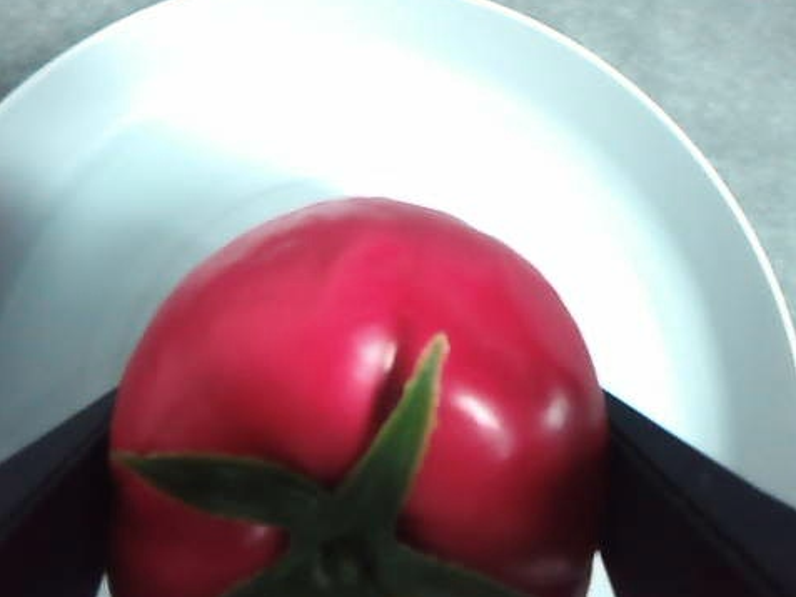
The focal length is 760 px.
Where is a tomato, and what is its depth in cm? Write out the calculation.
Pixel: (279, 362)
Opposite edges: (115, 409), (603, 409)
Apparent size = 603 - 115 = 488 px
Real size ≈ 6.9 cm
Depth = focal length × real size / apparent size = 760 × 6.9 / 488 = 10.7 cm
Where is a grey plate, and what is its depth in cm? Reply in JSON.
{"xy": [234, 104], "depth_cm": 17.5}
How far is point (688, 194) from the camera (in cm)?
17.8
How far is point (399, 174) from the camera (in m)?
0.18
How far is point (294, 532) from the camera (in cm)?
9.1
